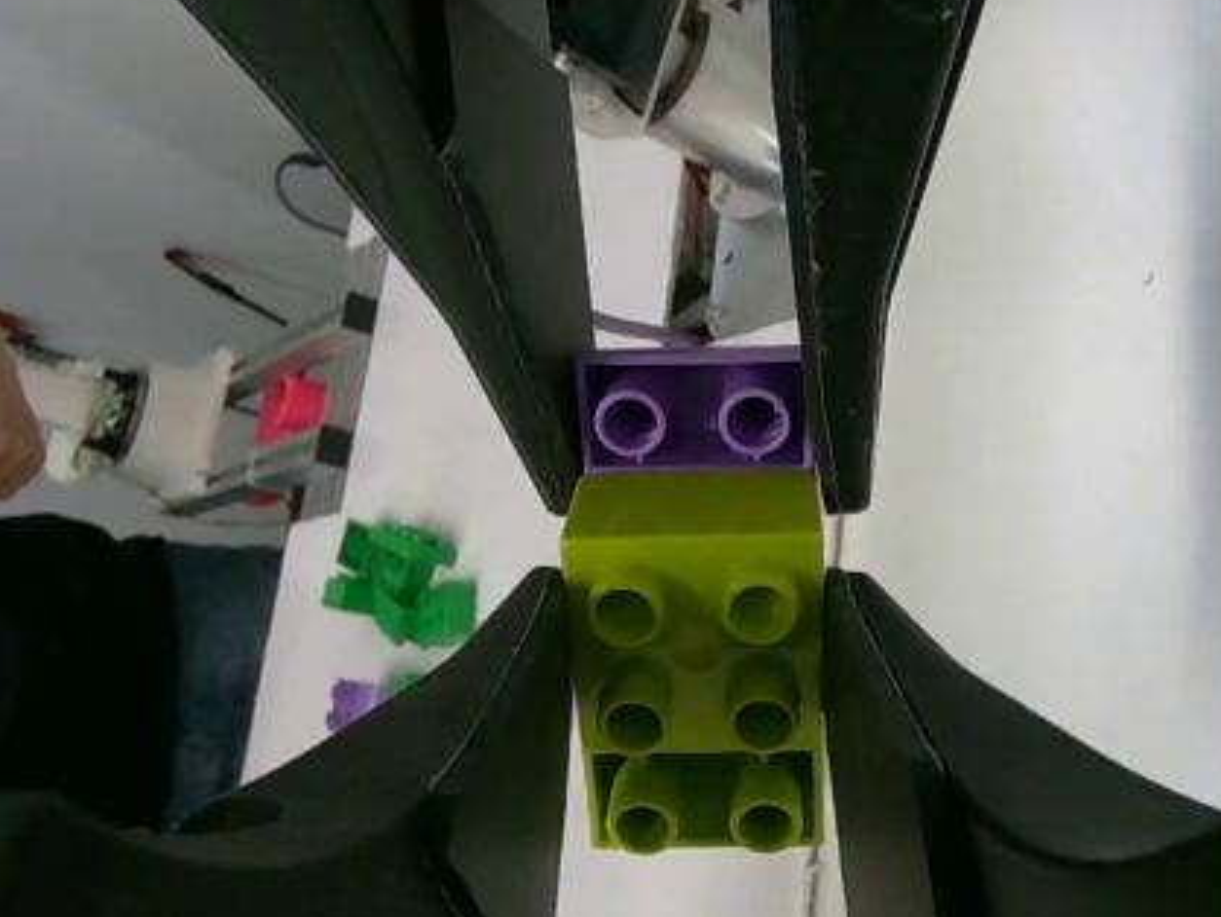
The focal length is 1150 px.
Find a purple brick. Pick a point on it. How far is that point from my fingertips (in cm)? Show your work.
Where the fingertips would meet: at (697, 602), depth ≈ 14.9 cm
Purple brick: at (682, 407), depth ≈ 15.3 cm
Ahead = object depth - fingertip depth = 15.3 - 14.9 = 0.4 cm
Right of the fingertips ≈ -0.2 cm
Down from the fingertips ≈ -2.5 cm
Distance = sqrt(ahead^2 + right^2 + down^2) = sqrt(0.4^2 + (-0.2)^2 + (-2.5)^2) = 2.5 cm
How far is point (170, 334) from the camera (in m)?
1.97
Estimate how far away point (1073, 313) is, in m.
0.40
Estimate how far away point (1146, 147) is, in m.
0.39
